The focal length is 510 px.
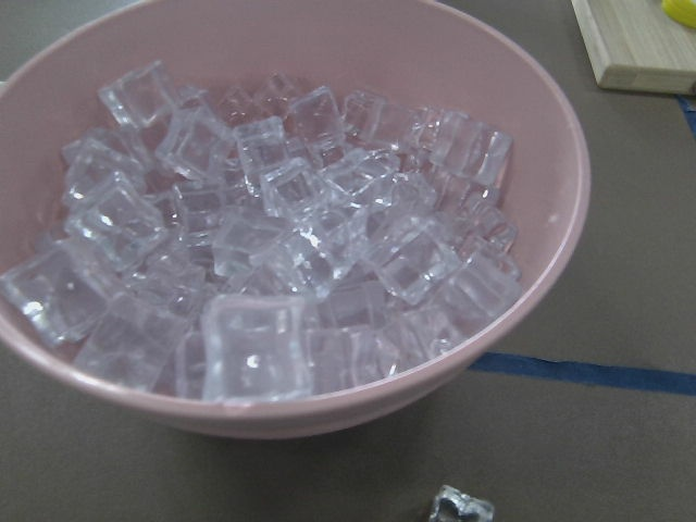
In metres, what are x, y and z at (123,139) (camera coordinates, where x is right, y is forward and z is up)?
(-0.094, 0.212, 0.052)

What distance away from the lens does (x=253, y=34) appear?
23.2cm

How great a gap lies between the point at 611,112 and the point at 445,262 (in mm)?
227

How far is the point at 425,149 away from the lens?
0.231 m

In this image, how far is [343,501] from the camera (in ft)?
0.612

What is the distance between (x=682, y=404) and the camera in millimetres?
212

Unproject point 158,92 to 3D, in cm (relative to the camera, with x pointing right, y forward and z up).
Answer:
(-8.2, 21.7, 7.3)

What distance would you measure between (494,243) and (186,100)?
14.7cm

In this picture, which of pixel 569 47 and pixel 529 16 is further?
pixel 529 16

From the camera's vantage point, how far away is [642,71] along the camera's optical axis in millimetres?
334

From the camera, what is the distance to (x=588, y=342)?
0.752 ft

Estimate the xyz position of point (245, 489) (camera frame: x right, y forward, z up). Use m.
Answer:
(-0.039, 0.189, -0.085)

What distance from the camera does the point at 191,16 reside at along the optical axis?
22.1 centimetres

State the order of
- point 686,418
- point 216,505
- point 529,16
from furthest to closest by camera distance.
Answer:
point 529,16 > point 686,418 > point 216,505

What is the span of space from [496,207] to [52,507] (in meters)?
0.205

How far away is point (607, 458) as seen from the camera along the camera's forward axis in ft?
0.651

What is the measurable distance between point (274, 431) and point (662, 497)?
15.7 centimetres

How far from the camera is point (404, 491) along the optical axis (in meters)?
0.189

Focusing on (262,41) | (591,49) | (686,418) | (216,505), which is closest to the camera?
(216,505)

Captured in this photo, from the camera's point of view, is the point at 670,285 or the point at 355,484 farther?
the point at 670,285

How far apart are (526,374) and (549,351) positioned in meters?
0.017

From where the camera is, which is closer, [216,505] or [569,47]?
[216,505]

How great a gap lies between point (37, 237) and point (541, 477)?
8.25 inches
